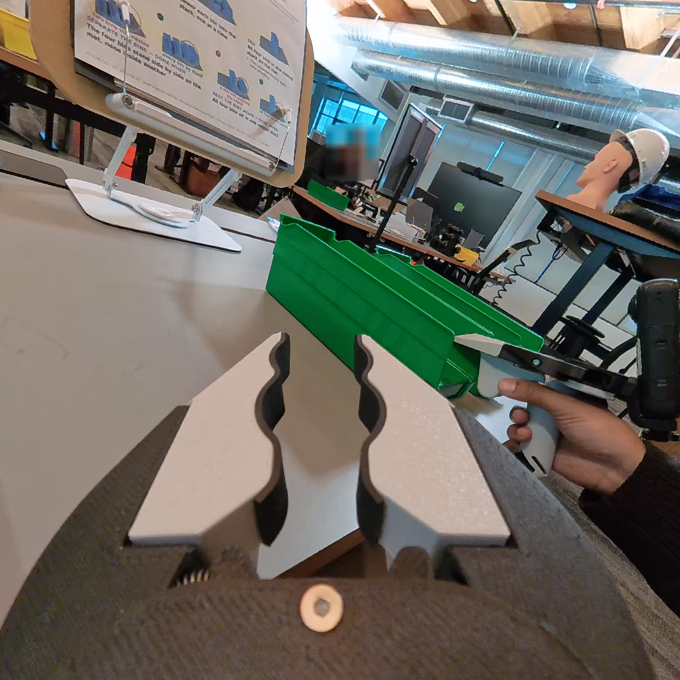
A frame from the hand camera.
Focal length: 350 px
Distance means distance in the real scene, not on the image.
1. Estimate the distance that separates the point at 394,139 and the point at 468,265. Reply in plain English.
Roughly 2.94 metres.
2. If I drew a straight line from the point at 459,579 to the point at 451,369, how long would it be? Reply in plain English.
0.34 metres or so.
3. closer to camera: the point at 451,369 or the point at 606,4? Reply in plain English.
Closer: the point at 451,369
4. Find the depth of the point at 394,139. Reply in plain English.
I'd estimate 1.45 metres.
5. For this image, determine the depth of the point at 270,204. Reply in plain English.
4.33 metres.
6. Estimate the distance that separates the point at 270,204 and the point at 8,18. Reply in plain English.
Best guess: 3.17 metres.
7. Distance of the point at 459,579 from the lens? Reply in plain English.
Its depth is about 0.06 metres.
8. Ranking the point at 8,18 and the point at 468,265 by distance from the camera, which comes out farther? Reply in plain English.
That would be the point at 468,265.
